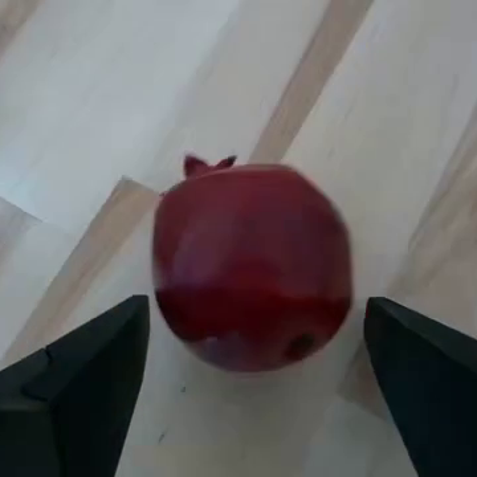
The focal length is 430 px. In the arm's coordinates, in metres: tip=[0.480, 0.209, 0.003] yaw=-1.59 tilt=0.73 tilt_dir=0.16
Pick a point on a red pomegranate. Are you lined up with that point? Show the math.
Red pomegranate: pixel (252, 265)
Going straight down, the gripper lands at: (259, 313)
Error right in the picture ≈ 0.001 m
Error up in the picture ≈ 0.005 m
Picture right, in the arm's axes = (cos(yaw), sin(yaw)) = (cos(-1.59), sin(-1.59)) = (-0.019, -1.000)
Picture up, in the arm's axes = (-sin(yaw), cos(yaw)) = (1.000, -0.019)
Move = error right × picture right + error up × picture up = 0.001 × (-0.019, -1.000) + 0.005 × (1.000, -0.019) = (0.005, -0.001) m
New position = tip + move = (0.480, 0.209) + (0.005, -0.001) = (0.485, 0.208) m
Length of the move = √(0.005² + (-0.001)²) = 0.005 m
Lined up (within 0.02 m)? 0.005 < 0.02, so yes
